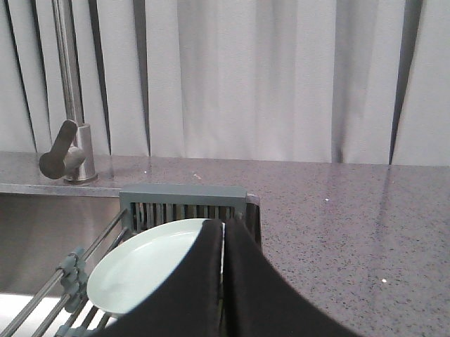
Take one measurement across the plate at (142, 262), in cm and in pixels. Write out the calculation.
True size ≈ 17.4 cm
Edges: (93, 304), (195, 218)
Size in pixels = √((195 - 93)² + (304 - 218)²) = 133 px
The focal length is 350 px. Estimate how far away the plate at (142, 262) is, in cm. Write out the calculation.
Depth = focal length · true size / size in pixels = 350 · 17.4 / 133 = 45.8 cm
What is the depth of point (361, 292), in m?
0.313
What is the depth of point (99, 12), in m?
0.620
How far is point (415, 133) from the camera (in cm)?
63.8
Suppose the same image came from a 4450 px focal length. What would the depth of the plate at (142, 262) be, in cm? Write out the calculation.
Depth = focal length · true size / size in pixels = 4450 · 17.4 / 133 = 582.2 cm
